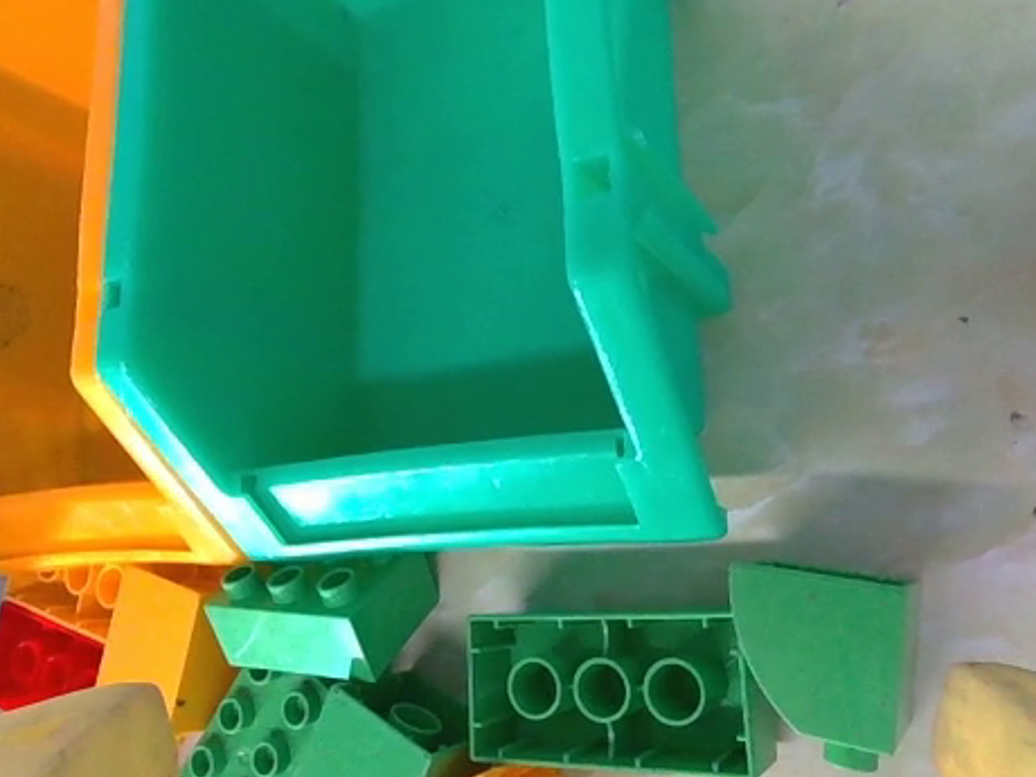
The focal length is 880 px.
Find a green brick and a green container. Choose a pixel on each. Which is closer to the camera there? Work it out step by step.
Green brick: pixel (591, 692), depth ≈ 18.7 cm
Green container: pixel (411, 275), depth ≈ 25.0 cm
Depths: 18.7 < 25.0
Closer to the camera: green brick
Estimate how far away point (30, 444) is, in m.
0.289
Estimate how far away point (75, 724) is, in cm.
7.9
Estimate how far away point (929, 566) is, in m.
0.178
